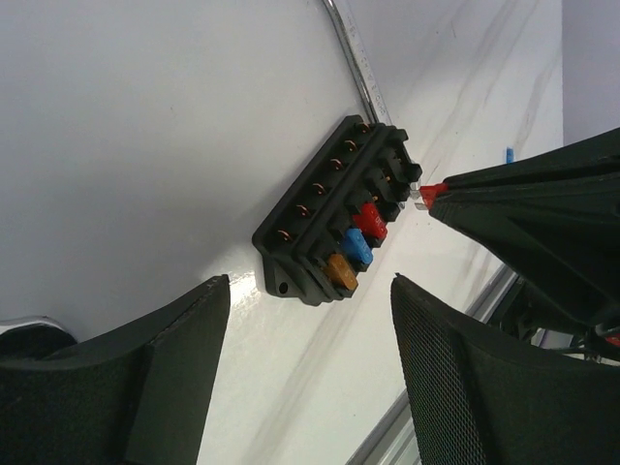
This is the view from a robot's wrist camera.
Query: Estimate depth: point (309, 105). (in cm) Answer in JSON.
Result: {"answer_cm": 19.0}
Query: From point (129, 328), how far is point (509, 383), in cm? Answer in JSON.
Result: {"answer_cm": 8.2}
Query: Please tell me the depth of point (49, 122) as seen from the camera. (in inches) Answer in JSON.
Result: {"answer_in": 4.5}
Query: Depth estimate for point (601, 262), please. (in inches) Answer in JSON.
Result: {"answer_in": 5.5}
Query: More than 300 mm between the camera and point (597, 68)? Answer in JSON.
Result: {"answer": true}
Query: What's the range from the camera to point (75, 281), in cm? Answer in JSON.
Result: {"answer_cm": 12.2}
